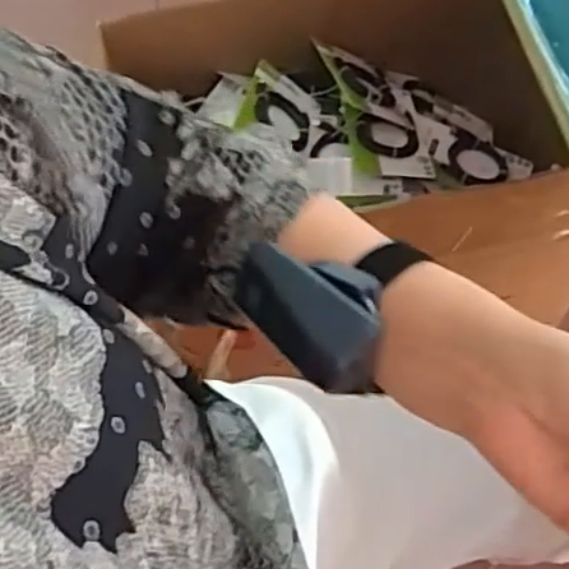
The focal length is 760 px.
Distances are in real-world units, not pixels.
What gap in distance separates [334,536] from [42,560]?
406 millimetres

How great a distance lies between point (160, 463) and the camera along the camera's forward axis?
0.271m

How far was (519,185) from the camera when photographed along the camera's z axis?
2.584 ft

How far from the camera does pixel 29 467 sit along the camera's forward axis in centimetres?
22.6

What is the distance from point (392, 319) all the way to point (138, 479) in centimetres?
12.7

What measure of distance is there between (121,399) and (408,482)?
15.27 inches

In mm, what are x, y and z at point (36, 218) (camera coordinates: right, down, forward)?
(-81, -22, 264)

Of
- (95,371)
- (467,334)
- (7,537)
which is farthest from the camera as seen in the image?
(467,334)

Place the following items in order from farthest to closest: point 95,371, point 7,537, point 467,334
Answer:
point 467,334 → point 95,371 → point 7,537

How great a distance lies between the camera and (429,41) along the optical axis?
1058mm

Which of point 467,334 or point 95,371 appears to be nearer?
point 95,371

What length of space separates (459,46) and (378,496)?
70.1cm

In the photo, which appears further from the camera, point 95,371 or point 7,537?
point 95,371

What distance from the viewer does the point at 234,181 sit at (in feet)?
1.212

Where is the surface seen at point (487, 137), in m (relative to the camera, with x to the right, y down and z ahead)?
(0.280, -0.203, 1.013)

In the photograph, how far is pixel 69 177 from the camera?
11.23 inches

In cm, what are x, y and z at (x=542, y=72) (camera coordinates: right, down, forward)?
(18.6, -15.3, 52.3)

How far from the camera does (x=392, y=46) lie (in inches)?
42.33

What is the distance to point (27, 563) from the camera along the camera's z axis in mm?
212

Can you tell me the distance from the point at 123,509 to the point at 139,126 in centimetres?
18.3

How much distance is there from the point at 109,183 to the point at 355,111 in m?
0.664

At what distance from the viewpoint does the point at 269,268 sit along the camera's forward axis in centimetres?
32.5
